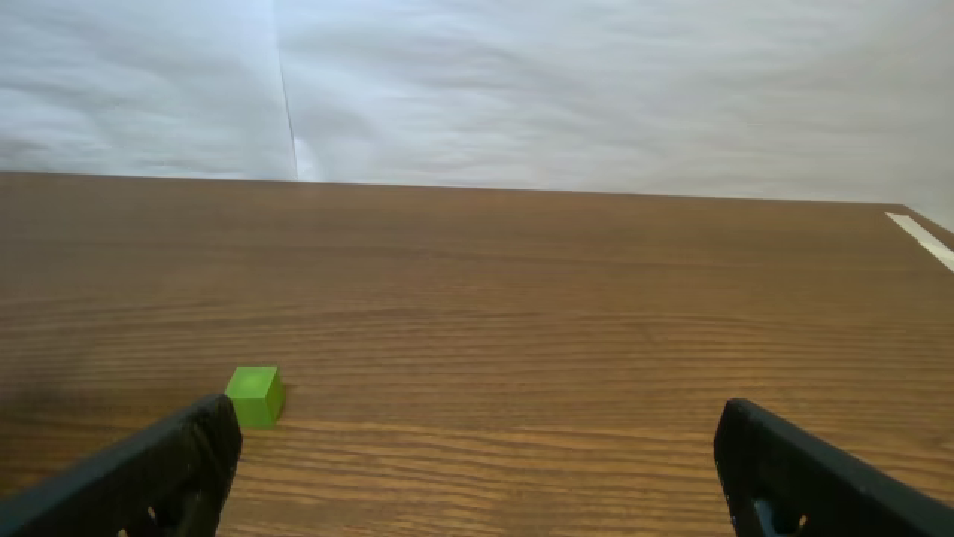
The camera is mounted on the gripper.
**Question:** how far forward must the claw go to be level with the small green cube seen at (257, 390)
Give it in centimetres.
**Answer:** 15.5 centimetres

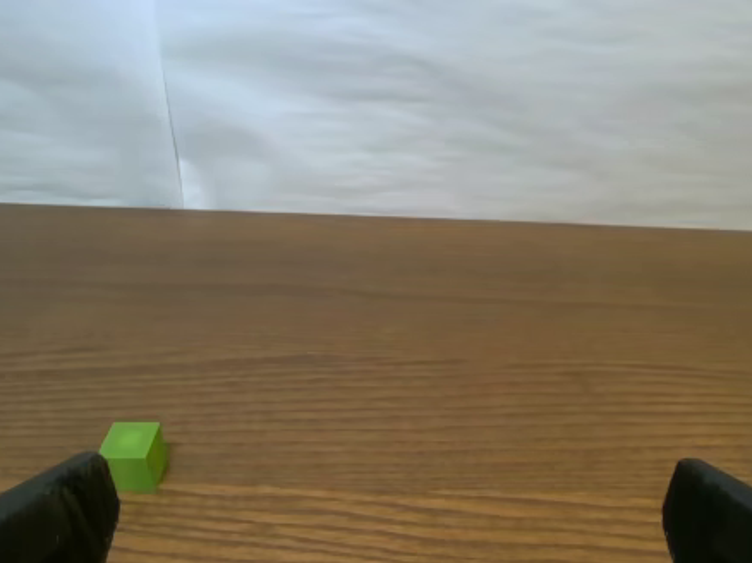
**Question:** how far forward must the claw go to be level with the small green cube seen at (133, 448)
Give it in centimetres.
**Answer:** 15.5 centimetres

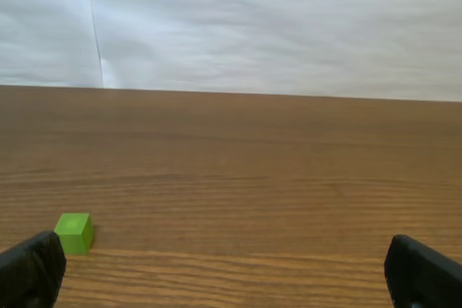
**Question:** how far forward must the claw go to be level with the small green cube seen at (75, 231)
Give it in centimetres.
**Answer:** 15.2 centimetres

